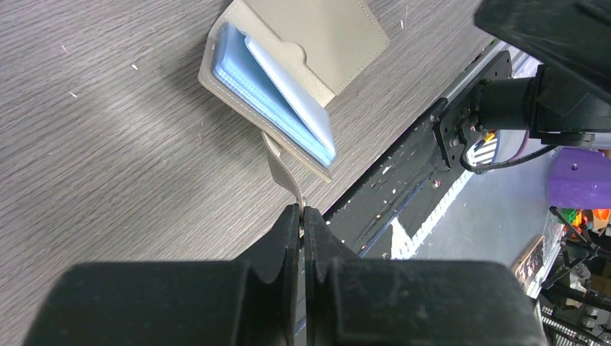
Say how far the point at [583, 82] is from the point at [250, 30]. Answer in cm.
About 18.3 cm
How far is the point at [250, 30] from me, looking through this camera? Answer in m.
About 0.207 m
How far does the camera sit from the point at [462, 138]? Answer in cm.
About 38.7 cm
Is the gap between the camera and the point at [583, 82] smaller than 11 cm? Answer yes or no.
No
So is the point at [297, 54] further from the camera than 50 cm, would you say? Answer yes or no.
No
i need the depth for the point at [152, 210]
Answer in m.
About 0.194 m
